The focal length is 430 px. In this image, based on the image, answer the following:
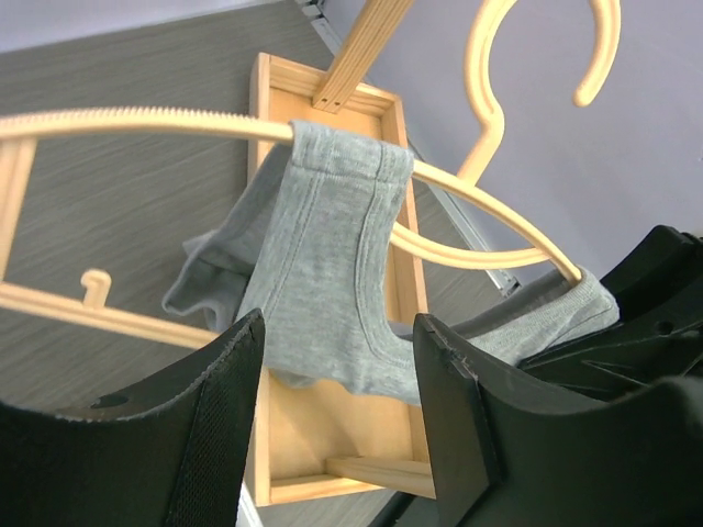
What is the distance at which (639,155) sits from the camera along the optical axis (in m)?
0.592

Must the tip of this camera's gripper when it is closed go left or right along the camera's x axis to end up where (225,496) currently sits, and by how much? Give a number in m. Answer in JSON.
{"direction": "left", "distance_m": 0.027}

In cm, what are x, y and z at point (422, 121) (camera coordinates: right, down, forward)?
(13.1, -27.2, 81.0)

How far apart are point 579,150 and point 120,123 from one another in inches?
26.43

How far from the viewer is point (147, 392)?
0.083m

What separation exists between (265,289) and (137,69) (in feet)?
1.794

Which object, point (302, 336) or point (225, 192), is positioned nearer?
point (302, 336)

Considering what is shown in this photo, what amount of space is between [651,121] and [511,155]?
205 millimetres

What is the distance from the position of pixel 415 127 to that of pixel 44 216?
0.620 metres

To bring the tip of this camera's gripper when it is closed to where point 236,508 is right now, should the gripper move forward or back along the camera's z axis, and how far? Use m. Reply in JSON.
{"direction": "back", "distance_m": 0.038}

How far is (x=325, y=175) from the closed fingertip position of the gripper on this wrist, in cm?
5.1

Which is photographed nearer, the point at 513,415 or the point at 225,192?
the point at 513,415

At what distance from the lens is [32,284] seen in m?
0.443

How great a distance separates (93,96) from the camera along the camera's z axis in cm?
53.9

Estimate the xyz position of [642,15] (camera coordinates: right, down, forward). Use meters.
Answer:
(0.350, -0.303, 0.517)

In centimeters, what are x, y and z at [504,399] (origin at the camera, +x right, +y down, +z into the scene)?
(2.7, 2.3, 7.5)

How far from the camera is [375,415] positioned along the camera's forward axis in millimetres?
558

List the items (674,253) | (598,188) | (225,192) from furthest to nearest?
(598,188)
(225,192)
(674,253)

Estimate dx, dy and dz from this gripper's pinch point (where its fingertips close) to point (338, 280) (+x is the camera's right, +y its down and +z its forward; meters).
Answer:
(-0.002, -0.012, 0.033)

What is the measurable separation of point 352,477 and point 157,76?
0.568m

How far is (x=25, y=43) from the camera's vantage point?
0.522m

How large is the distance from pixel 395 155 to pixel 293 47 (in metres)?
0.657

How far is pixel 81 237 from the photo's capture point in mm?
479

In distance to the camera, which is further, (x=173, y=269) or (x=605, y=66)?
(x=173, y=269)

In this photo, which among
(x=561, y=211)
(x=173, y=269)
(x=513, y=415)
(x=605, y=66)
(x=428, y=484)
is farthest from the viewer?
(x=561, y=211)

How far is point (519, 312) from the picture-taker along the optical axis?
0.779ft

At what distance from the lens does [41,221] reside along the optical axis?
0.466 meters
